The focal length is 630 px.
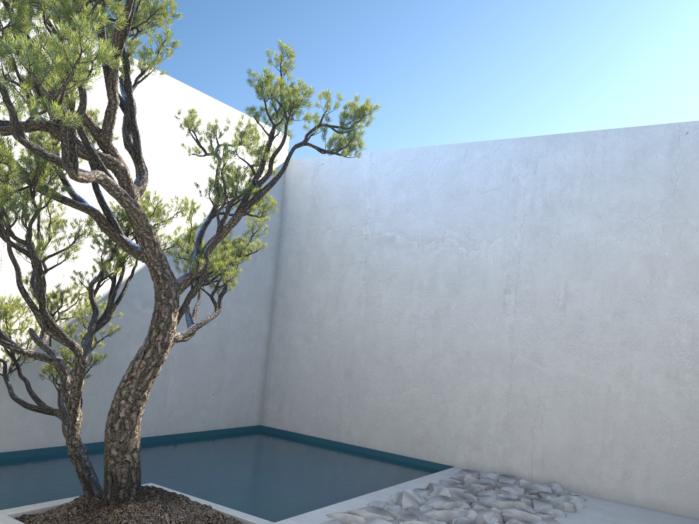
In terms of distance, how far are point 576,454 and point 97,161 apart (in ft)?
12.6

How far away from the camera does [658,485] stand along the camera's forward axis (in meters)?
4.29

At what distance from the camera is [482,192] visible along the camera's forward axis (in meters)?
5.34

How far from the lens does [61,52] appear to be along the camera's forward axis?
202 centimetres

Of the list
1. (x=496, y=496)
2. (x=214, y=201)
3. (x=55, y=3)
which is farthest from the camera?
(x=496, y=496)

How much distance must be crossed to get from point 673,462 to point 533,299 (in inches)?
59.5

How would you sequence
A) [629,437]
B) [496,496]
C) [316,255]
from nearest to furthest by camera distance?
1. [496,496]
2. [629,437]
3. [316,255]

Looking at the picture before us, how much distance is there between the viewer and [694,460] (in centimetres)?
419

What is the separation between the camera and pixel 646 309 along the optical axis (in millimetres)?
4506

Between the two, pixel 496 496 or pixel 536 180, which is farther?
pixel 536 180

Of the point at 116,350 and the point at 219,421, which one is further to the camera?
the point at 219,421

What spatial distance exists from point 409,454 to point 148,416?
2.24 m

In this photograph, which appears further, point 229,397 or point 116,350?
point 229,397

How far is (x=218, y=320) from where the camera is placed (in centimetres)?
579

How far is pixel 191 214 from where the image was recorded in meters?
3.85

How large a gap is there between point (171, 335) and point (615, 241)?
3336mm

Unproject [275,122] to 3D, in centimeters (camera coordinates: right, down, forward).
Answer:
(-39, -74, 340)

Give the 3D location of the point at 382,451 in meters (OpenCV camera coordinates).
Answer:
(0.30, 1.69, 5.49)

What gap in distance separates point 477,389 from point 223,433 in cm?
245

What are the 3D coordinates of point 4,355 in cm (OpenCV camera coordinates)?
(-209, 57, 376)

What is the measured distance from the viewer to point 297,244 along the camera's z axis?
6359mm

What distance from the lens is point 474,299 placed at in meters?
5.24

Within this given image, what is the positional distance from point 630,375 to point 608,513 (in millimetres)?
1007
